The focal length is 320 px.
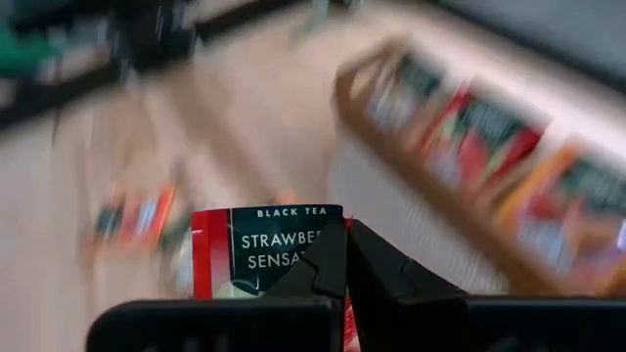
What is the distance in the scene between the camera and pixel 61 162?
384 mm

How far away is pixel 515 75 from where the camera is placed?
1.125ft

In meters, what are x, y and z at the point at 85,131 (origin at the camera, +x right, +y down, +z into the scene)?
(-0.310, -0.059, 0.416)

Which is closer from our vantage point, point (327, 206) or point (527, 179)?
point (327, 206)

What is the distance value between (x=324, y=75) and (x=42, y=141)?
38.7 centimetres

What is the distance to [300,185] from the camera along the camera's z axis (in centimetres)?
30.1

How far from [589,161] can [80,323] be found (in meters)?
0.381

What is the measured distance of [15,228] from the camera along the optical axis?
0.330m

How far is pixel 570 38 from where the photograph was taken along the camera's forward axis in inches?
13.83

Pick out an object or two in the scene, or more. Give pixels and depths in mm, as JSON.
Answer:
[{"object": "red tea sachet", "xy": [256, 256], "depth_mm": 105}]

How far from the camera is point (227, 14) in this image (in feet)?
1.753

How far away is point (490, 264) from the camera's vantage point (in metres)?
0.212

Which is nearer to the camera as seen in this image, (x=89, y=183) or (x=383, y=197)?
(x=383, y=197)

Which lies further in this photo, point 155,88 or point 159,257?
point 155,88

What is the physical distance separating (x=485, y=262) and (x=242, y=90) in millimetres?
339

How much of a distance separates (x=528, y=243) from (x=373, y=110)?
0.157 metres

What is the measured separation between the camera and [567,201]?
0.187 metres

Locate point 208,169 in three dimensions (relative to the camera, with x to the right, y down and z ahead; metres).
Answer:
(-0.117, -0.007, 0.335)
